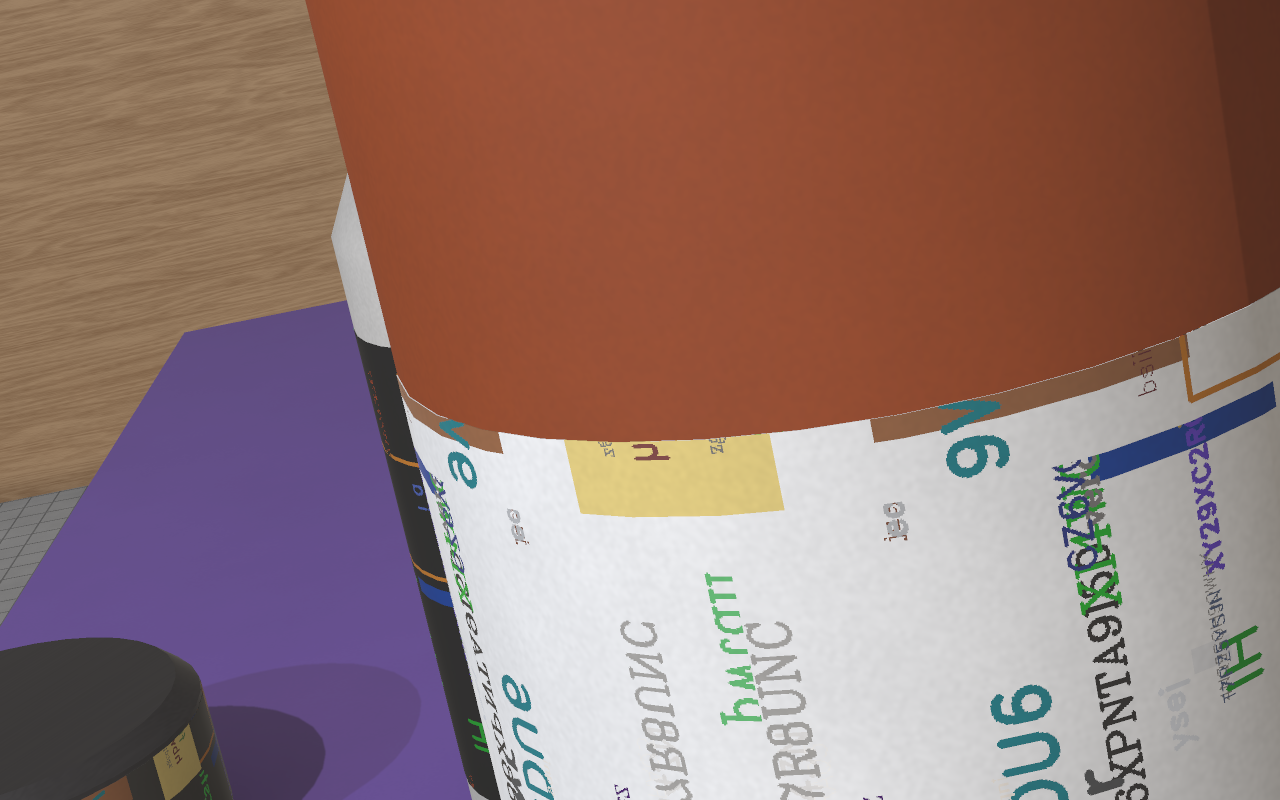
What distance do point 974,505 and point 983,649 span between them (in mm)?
12

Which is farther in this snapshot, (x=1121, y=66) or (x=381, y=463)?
(x=381, y=463)

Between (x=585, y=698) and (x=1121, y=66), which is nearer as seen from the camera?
(x=1121, y=66)

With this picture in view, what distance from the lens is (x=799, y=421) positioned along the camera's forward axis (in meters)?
0.19

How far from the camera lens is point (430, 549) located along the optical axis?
0.45m

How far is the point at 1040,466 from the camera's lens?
0.635 feet

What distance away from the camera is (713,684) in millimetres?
203

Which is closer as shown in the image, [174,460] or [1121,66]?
[1121,66]

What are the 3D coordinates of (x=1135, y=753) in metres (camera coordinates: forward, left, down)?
(0.202, -0.039, 0.028)

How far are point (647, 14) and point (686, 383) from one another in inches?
1.12

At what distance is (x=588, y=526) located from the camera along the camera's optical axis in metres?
0.20

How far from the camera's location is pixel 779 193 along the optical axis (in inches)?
7.36

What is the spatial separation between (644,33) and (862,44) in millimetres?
16

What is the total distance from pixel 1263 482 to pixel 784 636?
0.04m

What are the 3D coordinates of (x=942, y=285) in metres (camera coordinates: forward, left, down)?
(0.189, -0.022, -0.009)

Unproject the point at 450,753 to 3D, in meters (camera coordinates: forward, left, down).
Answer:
(0.525, 0.039, 0.073)

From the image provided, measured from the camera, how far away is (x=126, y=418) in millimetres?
2986

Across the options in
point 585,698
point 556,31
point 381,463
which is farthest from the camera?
point 381,463

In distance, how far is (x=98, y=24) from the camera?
2.84m

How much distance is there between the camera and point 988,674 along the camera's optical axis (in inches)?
7.80

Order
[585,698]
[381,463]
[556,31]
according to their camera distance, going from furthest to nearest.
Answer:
[381,463], [585,698], [556,31]
